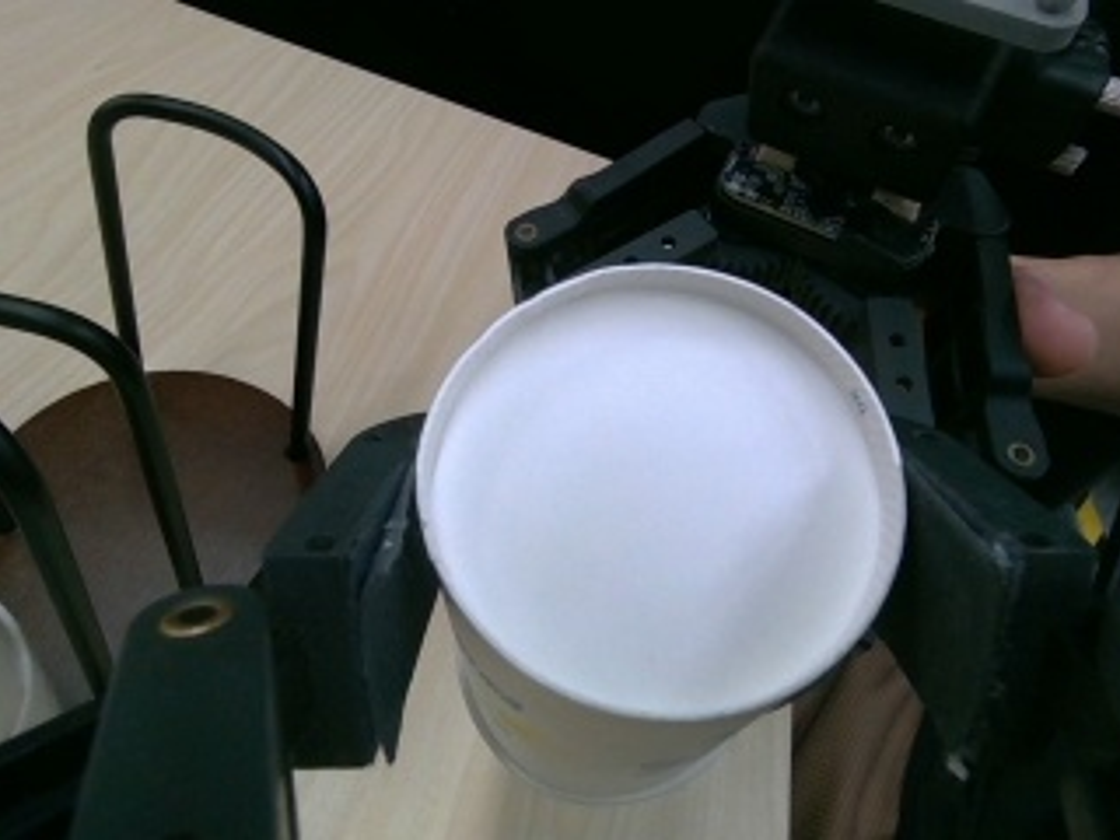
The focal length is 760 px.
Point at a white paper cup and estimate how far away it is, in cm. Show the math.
Pixel: (659, 488)
Edge pixels: (496, 326), (783, 697)
Size in the image = sqrt((783 - 496)^2 + (697 - 326)^2) = 469 px
Physical size ≈ 4.9 cm
Depth = focal length * physical size / size in the image = 760 * 4.9 / 469 = 7.9 cm
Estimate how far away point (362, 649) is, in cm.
7.0
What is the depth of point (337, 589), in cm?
6.8
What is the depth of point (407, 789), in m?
0.227
